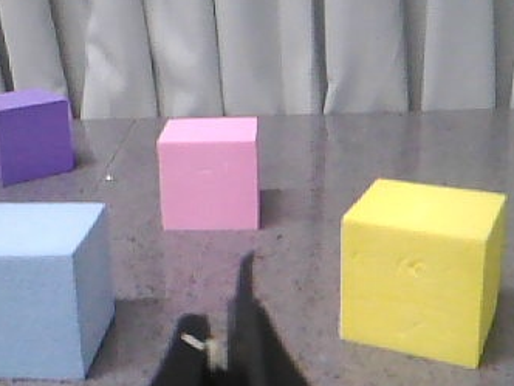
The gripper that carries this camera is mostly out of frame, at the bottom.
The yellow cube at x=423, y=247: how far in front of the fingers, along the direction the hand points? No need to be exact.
194mm
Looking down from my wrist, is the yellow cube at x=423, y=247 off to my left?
no
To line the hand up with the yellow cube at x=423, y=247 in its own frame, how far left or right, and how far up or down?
right by 86mm and down by 78mm
